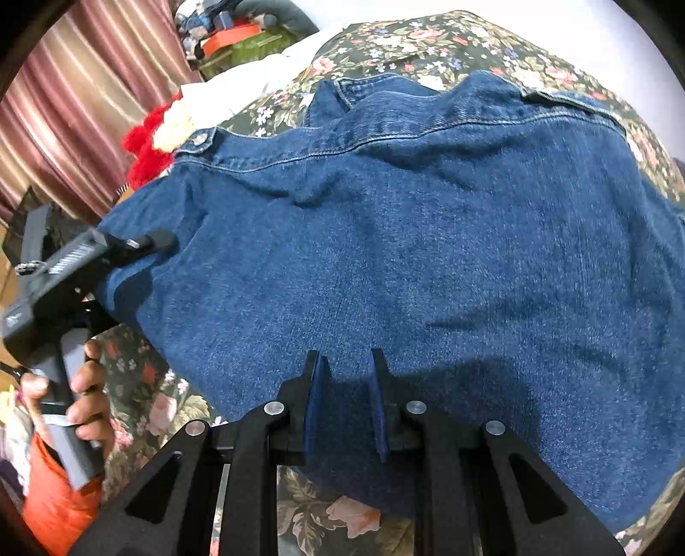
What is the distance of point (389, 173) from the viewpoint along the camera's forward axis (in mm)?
143

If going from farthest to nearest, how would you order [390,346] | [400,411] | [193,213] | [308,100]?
[308,100]
[193,213]
[390,346]
[400,411]

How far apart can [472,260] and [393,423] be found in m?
0.080

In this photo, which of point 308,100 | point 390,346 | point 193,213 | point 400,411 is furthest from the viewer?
point 308,100

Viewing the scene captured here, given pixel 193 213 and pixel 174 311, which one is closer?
pixel 174 311

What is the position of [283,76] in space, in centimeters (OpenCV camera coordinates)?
(-12.1, -41.6, 38.1)

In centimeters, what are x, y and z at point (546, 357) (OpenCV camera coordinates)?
(8.5, 2.9, 8.4)

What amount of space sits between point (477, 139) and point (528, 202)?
42 millimetres

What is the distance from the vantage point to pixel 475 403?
9.3 centimetres

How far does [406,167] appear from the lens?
13.9 centimetres

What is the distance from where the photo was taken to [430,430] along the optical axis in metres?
0.064

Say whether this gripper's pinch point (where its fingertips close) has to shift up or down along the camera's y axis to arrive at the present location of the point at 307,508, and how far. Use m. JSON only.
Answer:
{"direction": "down", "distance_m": 0.083}

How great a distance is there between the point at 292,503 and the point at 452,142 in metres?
0.215

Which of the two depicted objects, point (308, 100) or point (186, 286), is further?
point (308, 100)

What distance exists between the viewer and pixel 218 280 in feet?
0.535

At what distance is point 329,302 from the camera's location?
138 mm

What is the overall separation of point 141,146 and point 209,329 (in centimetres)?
49.6

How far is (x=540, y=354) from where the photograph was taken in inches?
3.39

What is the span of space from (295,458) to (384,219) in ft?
0.391

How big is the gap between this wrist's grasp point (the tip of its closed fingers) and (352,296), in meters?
0.033

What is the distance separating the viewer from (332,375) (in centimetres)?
11.9

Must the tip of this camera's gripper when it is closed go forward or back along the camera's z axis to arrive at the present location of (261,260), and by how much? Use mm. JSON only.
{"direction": "forward", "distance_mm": 33}

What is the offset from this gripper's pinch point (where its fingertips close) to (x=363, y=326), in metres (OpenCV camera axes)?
(0.008, -0.018, -0.002)

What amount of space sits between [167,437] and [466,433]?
9.89 inches

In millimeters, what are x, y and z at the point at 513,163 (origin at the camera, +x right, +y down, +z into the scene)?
(85, -63, 102)

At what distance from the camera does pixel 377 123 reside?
138 millimetres

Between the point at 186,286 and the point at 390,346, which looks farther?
the point at 186,286
